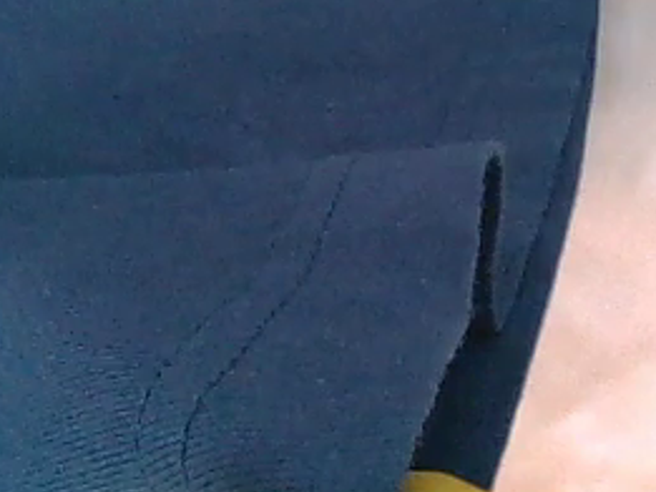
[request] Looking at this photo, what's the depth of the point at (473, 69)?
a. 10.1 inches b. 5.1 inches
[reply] a
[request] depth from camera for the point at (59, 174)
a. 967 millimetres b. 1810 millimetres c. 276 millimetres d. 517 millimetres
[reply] c
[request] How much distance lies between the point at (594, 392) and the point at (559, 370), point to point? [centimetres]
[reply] 1.0 centimetres.
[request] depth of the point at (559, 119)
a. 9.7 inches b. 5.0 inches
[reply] a
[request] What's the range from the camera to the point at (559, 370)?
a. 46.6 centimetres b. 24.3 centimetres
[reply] b
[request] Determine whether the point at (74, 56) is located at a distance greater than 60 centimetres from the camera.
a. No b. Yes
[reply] a
